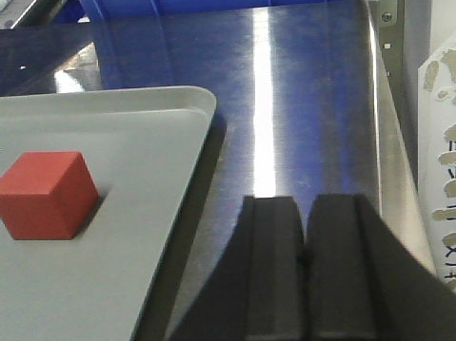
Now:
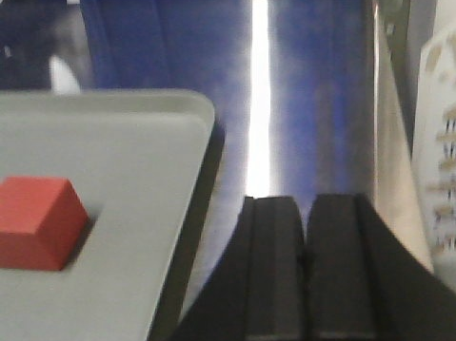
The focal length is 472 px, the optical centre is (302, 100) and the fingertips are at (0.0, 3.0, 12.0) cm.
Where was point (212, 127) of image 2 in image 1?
[213, 115]
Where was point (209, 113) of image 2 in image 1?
[211, 103]
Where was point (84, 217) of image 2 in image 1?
[94, 192]
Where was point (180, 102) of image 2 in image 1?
[183, 95]
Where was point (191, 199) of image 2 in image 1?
[191, 179]
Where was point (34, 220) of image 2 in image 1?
[49, 184]
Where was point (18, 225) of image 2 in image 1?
[33, 188]
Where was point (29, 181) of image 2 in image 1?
[43, 155]
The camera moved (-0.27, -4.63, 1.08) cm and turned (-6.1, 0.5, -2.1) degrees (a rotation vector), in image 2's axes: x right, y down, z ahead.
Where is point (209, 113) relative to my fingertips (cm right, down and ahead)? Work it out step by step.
Match in image 1: (211, 103)
Lens distortion: small
Without the rotation = (211, 103) rotated by (6.1, -0.5, 2.1) degrees = (207, 49)
Parallax in y = 49 - 113 = -64 px
Pixels from centre = 49 - 100 = -51 px
Depth = (focal length × move down - pixels from centre × move ahead) / parallax = (472 × (-4.63) - (-51) × 1.08) / (-64) = (-2185.36 - (-55.08)) / (-64) = -2130.28 / (-64) = 33.3 cm
Right of the camera = (x - centre x) × depth / focal length = (209 - 302) × 33.3 / 472 = -6.6 cm
Down from the camera = (y - centre y) × depth / focal length = (113 - 100) × 33.3 / 472 = 0.9 cm
Offset = (right, down, depth) - fingertips = (-6.6, 0.9, 33.3) - (0.0, 3.0, 12.0) = (-6.6, -2.1, 21.3) cm
If I closed now, would that point be between the fingertips? no
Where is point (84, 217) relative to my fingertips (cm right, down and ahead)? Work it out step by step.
Match in image 1: (94, 192)
Lens distortion: small
Without the rotation = (94, 192) rotated by (6.1, -0.5, 2.1) degrees = (90, 133)
Parallax in y = 133 - 217 = -84 px
Pixels from centre = 133 - 100 = 33 px
Depth = (focal length × move down - pixels from centre × move ahead) / parallax = (472 × (-4.63) - 33 × 1.08) / (-84) = (-2185.36 - 35.64) / (-84) = -2221 / (-84) = 26.4 cm
Right of the camera ≈ -12.1 cm
Down from the camera ≈ 6.5 cm
Offset = (right, down, depth) - fingertips = (-12.1, 6.5, 26.4) - (0.0, 3.0, 12.0) = (-12.1, 3.5, 14.4) cm
If I closed now, would that point be between the fingertips? no
